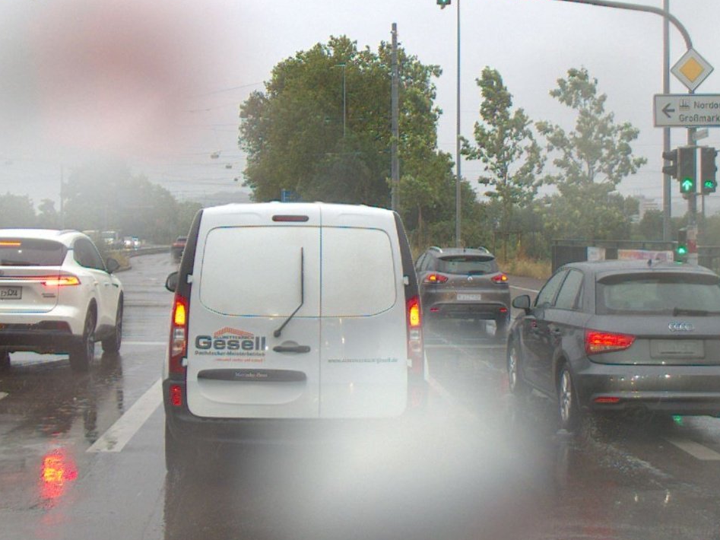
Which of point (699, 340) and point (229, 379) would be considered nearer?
point (229, 379)

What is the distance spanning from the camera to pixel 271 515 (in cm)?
747

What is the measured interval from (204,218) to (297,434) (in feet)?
4.60

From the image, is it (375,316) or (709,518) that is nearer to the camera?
(375,316)

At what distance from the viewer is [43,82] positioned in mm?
14054

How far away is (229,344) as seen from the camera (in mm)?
7602

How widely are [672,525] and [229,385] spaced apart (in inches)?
163

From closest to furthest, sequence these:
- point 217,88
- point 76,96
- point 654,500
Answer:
point 217,88 < point 654,500 < point 76,96

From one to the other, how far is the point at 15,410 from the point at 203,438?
7.18 metres

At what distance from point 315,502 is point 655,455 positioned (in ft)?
11.2

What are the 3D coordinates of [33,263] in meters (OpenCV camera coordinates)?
(-3.76, -0.07, 14.07)

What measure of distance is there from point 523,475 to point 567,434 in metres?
2.27

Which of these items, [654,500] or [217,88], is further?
[654,500]

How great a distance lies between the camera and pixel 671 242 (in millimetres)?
29625

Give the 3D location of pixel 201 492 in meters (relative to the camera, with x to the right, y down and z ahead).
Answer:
(-0.96, 1.29, 7.49)

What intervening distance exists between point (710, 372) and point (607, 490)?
1.22 meters

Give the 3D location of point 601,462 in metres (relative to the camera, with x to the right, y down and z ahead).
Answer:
(1.91, 1.46, 9.80)

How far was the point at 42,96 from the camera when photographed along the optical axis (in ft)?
46.1

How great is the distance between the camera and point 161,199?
7582 mm

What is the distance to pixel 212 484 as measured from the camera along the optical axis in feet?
24.6

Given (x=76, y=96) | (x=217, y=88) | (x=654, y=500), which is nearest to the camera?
(x=217, y=88)

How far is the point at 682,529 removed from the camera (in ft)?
32.2

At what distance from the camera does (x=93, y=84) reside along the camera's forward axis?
46.5 feet
